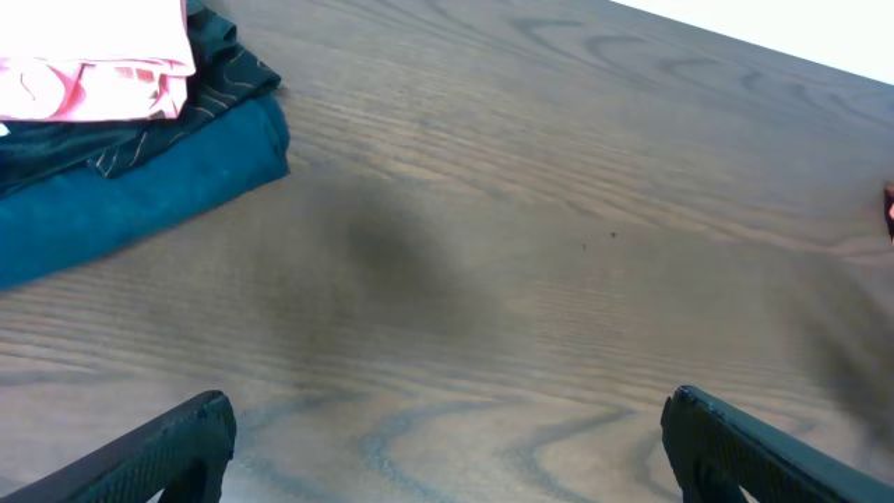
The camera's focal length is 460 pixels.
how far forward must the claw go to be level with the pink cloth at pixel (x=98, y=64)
For the fingertips to be even with the pink cloth at pixel (x=98, y=64), the arm must advance 19.5 centimeters.

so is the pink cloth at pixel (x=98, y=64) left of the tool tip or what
Yep

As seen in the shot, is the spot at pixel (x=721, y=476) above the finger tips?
Nope.

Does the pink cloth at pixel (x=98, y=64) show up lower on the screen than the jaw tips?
Nope.

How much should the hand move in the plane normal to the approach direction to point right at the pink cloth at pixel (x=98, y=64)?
The in-plane displacement from the gripper axis to the pink cloth at pixel (x=98, y=64) amounts to 19.3 centimeters to the left and 5.6 centimeters up.

